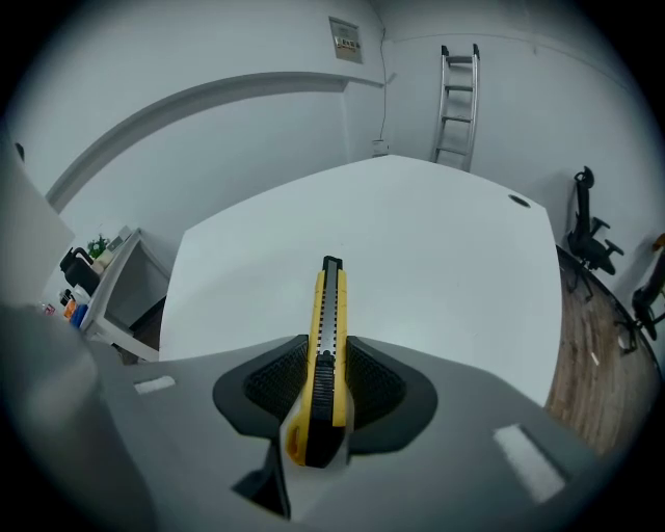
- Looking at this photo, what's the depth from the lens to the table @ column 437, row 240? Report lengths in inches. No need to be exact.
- about 8 in
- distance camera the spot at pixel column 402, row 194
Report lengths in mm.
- about 327 mm
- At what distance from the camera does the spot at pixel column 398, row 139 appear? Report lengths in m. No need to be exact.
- about 1.83 m
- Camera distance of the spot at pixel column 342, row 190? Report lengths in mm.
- about 374 mm
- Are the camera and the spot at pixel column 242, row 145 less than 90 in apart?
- yes
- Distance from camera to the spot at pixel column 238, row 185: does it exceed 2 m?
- no
